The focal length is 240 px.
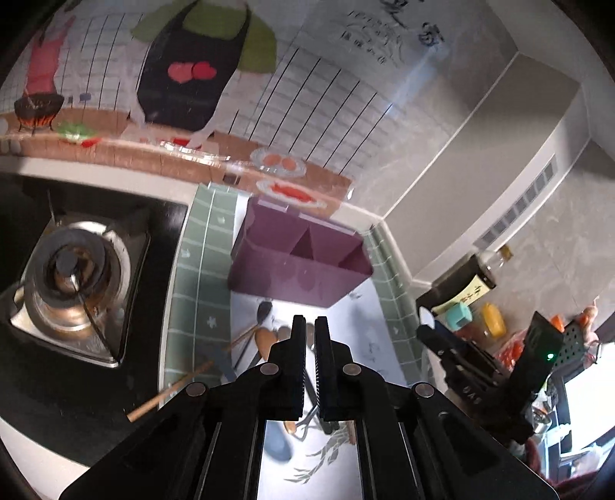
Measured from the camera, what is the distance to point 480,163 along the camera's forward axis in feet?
1.19

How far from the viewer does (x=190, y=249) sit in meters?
0.32

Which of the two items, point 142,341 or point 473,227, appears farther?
point 473,227

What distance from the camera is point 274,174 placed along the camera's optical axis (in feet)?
1.49

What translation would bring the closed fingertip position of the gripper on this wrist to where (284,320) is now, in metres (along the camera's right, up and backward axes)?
(-0.036, -0.055, -0.209)

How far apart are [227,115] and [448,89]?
0.44 meters

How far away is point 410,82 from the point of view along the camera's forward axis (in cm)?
32.1

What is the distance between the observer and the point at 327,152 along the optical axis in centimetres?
43.5

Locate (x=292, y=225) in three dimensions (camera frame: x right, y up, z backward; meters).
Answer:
(-0.023, 0.050, -0.337)

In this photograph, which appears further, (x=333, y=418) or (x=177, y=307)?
(x=177, y=307)

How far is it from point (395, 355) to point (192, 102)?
0.58 m

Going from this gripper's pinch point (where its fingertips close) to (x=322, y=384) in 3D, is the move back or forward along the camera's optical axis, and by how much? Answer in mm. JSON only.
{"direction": "back", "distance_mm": 51}

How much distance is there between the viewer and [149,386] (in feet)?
0.61

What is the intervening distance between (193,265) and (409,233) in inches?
18.16

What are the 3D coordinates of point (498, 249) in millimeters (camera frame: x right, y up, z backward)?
(414, 24, -392)

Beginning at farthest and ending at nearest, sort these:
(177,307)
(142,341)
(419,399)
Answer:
(177,307) > (142,341) > (419,399)

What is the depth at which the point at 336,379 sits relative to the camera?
0.265 feet

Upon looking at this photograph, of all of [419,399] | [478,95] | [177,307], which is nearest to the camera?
[419,399]

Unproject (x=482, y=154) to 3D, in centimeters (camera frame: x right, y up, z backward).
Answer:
(36.1, 21.9, -35.6)

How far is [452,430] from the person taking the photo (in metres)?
0.05

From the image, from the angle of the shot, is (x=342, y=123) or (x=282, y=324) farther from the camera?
(x=342, y=123)

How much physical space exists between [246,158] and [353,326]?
1.213 ft

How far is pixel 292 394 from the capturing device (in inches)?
2.91

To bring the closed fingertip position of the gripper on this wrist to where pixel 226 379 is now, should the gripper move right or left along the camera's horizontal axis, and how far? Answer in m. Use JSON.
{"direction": "left", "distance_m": 0.097}

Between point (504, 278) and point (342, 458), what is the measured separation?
53.3cm

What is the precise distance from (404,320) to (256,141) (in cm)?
46.4

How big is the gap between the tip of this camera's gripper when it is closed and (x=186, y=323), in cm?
20.0
